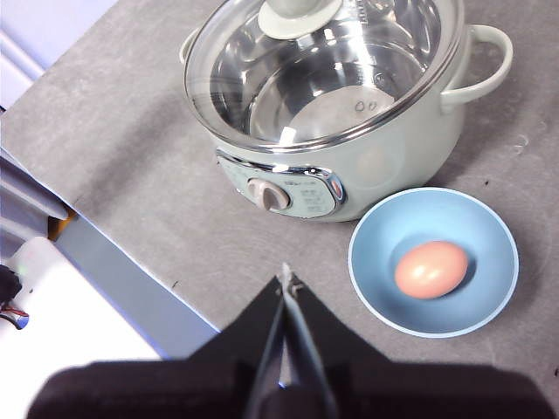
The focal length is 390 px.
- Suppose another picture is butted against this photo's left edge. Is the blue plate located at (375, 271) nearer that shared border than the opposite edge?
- No.
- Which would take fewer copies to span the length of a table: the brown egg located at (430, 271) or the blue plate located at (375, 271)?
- The blue plate.
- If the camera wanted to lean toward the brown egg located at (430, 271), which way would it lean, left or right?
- Right.
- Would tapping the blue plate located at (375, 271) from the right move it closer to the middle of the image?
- Yes.
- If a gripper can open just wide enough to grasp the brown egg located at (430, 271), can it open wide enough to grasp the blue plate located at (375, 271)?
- No.
